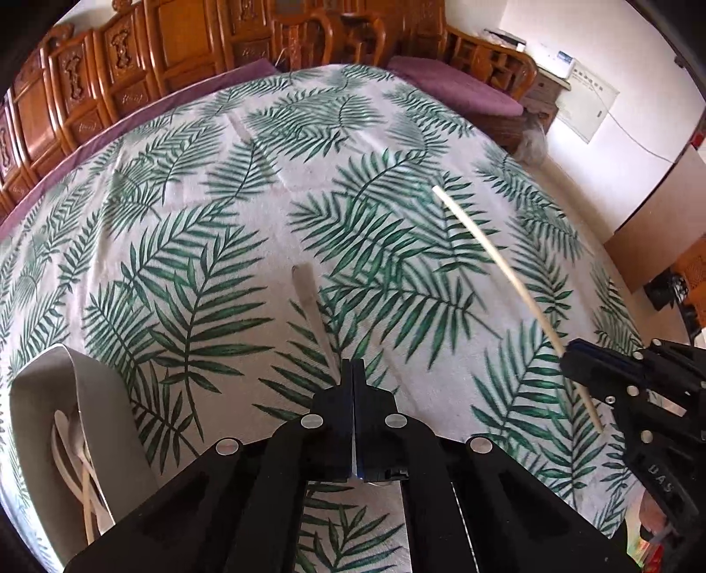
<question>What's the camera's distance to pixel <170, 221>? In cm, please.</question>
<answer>Approx. 19.3 centimetres</answer>
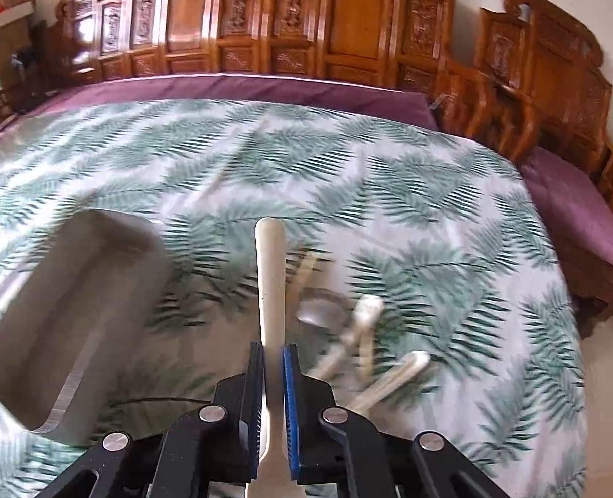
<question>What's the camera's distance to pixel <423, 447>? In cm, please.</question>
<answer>Approx. 6.2 centimetres</answer>
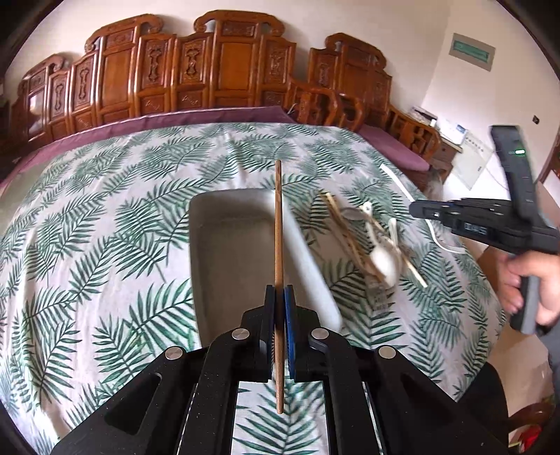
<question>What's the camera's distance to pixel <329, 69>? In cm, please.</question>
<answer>Approx. 104.8 centimetres</answer>
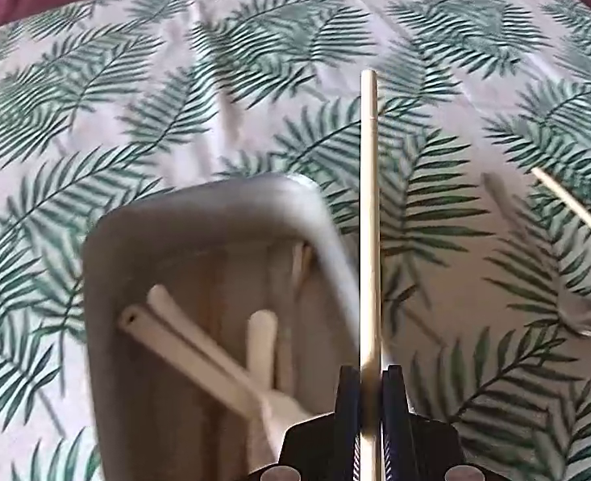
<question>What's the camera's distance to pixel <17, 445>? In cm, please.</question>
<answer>Approx. 21.8 centimetres</answer>
